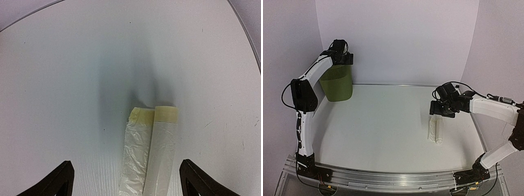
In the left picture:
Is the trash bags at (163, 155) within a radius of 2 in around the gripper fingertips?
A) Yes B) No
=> B) No
